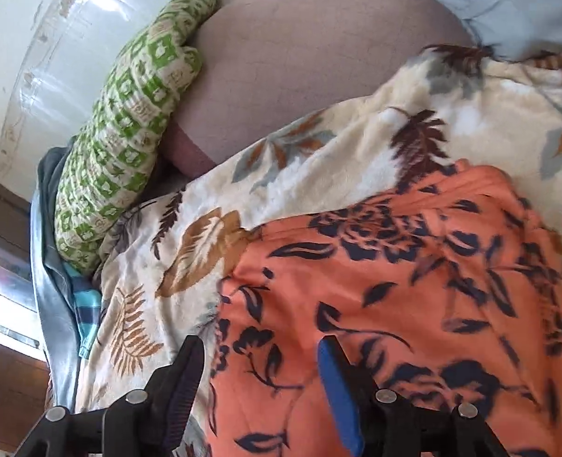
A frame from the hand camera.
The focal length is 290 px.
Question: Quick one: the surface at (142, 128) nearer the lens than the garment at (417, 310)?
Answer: No.

